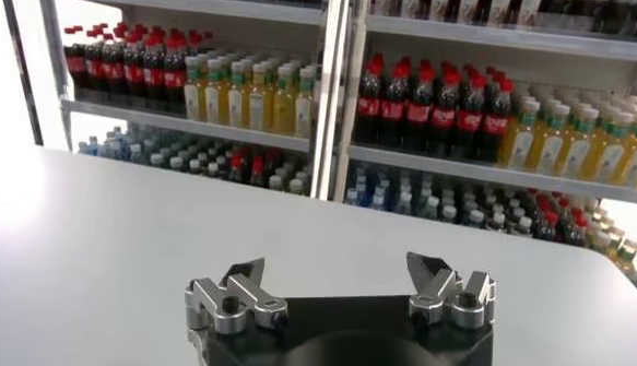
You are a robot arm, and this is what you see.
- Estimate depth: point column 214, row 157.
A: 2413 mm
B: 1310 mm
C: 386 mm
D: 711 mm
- B: 1310 mm
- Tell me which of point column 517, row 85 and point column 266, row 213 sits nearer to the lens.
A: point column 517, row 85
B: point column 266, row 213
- B: point column 266, row 213
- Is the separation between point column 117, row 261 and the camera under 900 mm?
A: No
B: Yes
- B: Yes
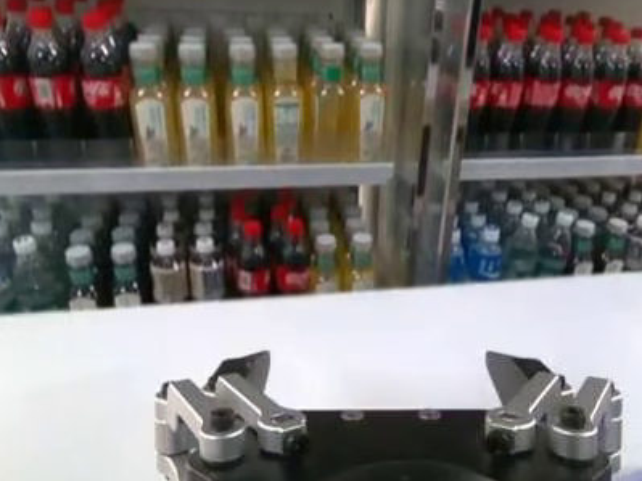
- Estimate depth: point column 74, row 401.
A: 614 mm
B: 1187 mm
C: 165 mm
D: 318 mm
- D: 318 mm
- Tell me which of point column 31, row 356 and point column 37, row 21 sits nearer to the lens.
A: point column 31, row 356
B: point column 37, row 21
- A: point column 31, row 356
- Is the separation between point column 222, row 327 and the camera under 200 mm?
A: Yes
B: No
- B: No
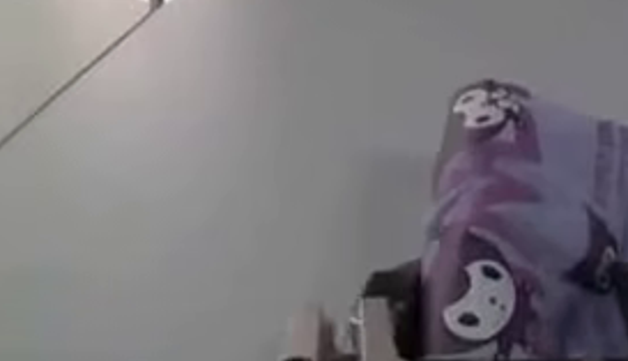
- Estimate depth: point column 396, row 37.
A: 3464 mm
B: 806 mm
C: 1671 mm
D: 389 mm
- D: 389 mm
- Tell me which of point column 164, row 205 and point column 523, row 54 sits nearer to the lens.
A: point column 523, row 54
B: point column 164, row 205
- B: point column 164, row 205
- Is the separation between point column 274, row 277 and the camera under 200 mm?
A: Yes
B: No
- B: No
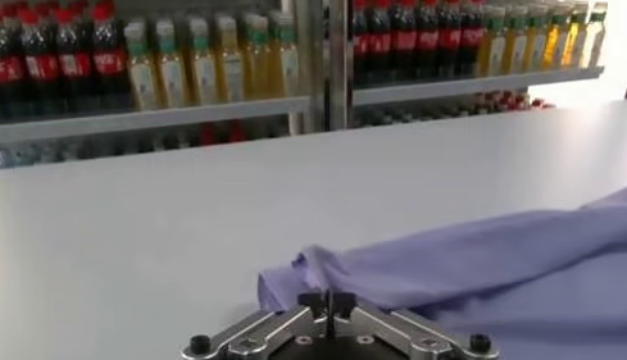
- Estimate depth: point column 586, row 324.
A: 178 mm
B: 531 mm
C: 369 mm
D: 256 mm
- D: 256 mm
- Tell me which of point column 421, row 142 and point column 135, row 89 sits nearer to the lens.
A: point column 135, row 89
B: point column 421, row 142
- B: point column 421, row 142
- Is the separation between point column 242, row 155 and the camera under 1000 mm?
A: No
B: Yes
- B: Yes
